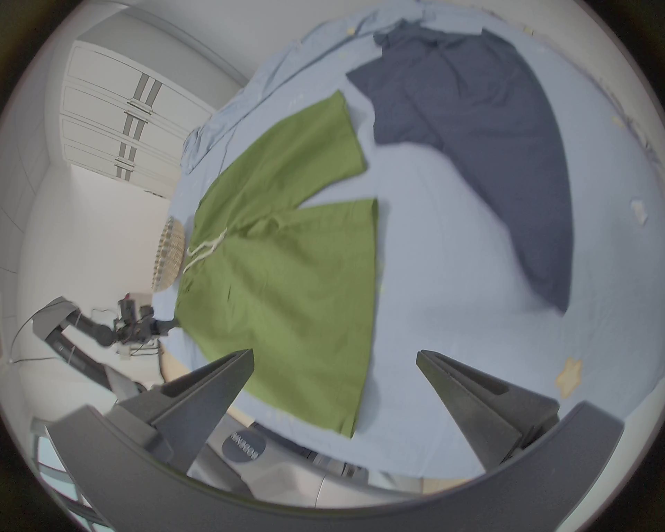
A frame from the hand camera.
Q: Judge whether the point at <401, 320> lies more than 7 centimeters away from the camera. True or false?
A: true
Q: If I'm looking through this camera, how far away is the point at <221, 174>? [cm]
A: About 39.7 centimeters from the camera.
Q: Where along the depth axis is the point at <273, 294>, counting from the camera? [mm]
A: 222 millimeters from the camera.
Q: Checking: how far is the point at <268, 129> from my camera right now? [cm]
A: It's roughly 30.8 centimeters from the lens.
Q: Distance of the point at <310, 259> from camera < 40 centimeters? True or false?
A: true
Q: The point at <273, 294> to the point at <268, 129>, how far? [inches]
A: The distance is about 13.3 inches.
